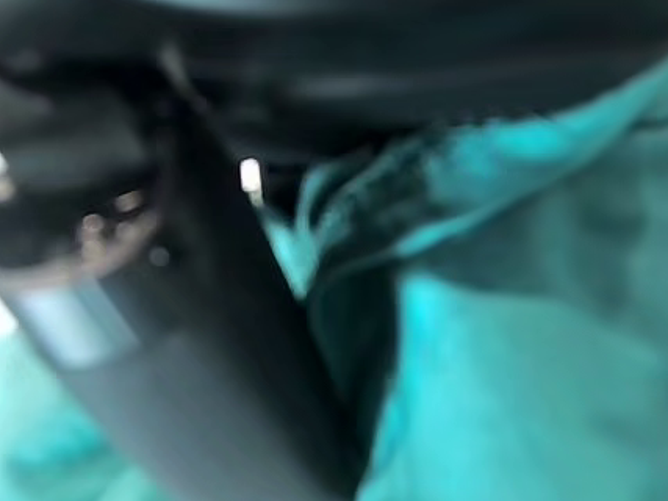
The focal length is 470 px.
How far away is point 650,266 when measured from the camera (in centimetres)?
9.0

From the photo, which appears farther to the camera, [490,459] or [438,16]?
[490,459]

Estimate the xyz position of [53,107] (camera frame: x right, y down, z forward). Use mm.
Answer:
(-28, -14, 50)

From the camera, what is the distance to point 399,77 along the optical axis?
0.06 metres

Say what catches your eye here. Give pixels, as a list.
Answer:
- teal garment [592,396]

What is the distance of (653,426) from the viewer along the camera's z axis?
0.255ft

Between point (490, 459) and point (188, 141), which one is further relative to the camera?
point (490, 459)

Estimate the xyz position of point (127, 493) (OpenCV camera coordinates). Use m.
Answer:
(-0.035, 0.041, 0.079)

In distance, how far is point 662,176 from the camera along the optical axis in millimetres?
98

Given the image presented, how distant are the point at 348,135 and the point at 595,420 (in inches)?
2.47

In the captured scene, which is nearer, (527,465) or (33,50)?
(33,50)

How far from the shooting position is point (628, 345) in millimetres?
83

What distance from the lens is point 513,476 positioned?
7.3 cm

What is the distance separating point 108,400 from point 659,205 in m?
0.11

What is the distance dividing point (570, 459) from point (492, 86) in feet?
0.20

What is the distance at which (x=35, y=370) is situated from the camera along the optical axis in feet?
0.34

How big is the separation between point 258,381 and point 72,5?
45 mm

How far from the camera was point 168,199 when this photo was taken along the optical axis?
0.165 feet
